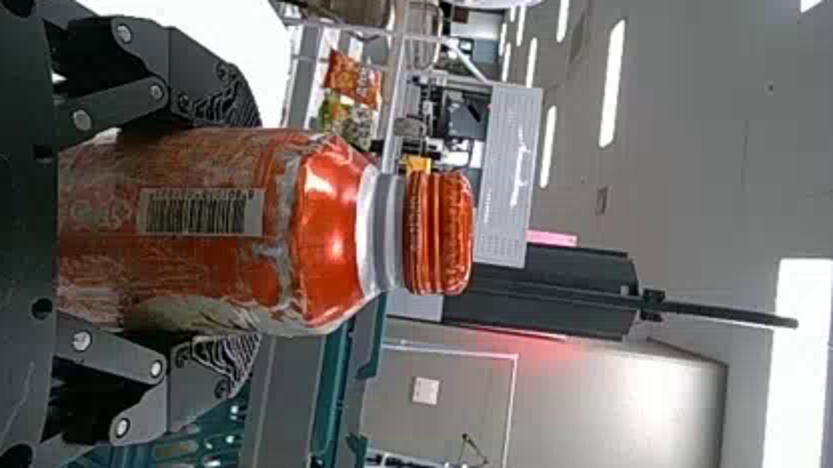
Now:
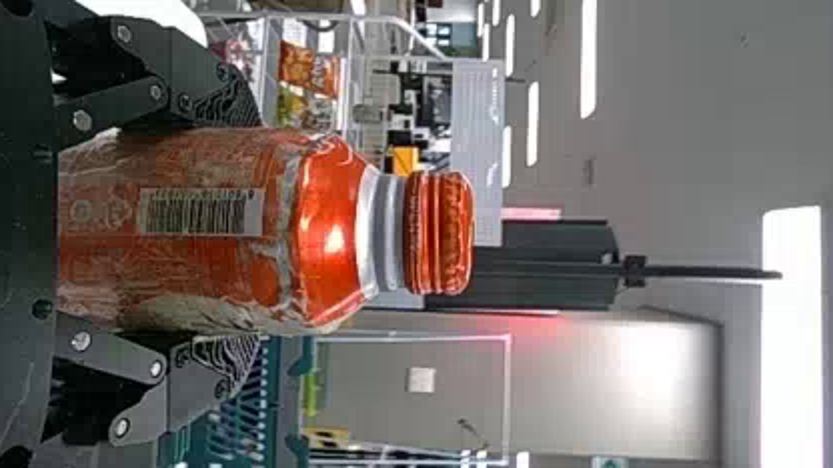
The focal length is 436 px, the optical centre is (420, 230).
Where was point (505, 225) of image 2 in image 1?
[527, 248]
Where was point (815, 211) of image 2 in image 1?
[829, 265]
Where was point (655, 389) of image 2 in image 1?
[657, 423]
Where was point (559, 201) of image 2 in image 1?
[574, 227]
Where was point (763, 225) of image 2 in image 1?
[780, 273]
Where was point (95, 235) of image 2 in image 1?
moved
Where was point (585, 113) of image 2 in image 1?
[604, 142]
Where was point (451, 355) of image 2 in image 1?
[457, 368]
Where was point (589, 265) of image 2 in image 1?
[607, 294]
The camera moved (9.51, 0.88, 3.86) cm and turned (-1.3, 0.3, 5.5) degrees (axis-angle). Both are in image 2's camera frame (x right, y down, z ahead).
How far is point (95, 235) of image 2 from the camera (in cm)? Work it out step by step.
In image 1: it moved, so can't triangulate
Depth ≈ 12.9 cm
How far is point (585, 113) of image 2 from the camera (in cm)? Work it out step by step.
In image 1: (604, 142)
Lens distortion: small
Without the rotation = (604, 142) rotated by (1.3, -0.3, -5.5) degrees = (593, 115)
Parallax in x = 593 − 585 = 8 px, too small to triangulate
Depth ≈ 431.1 cm
